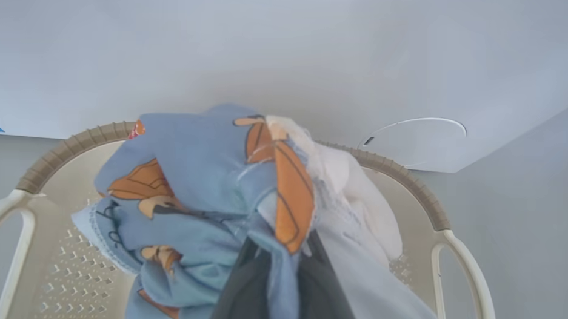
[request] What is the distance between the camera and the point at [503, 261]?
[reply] 379 mm
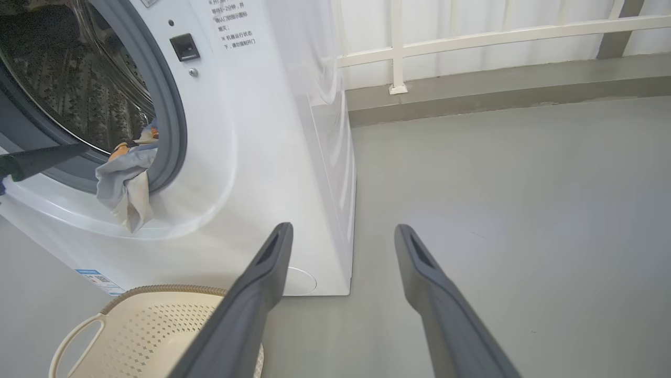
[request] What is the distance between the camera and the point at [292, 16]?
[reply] 244 mm
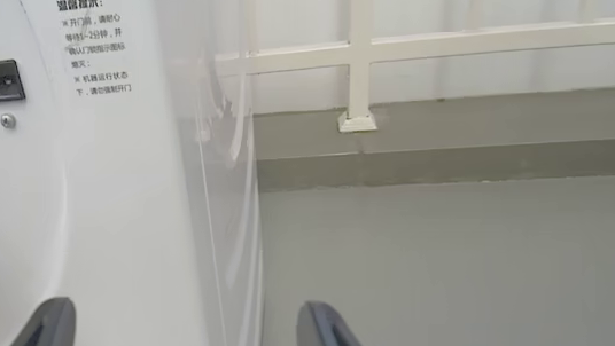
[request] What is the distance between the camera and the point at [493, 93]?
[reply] 1239 mm
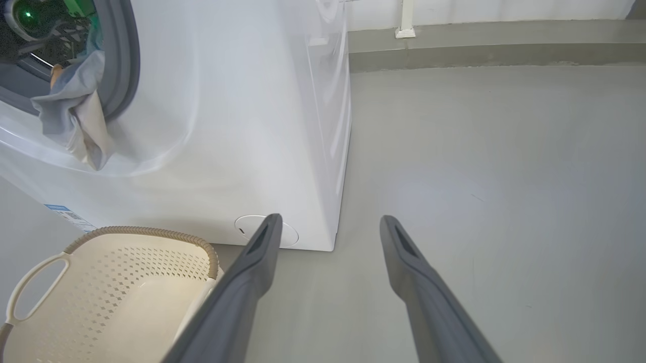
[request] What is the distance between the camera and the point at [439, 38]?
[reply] 828 mm
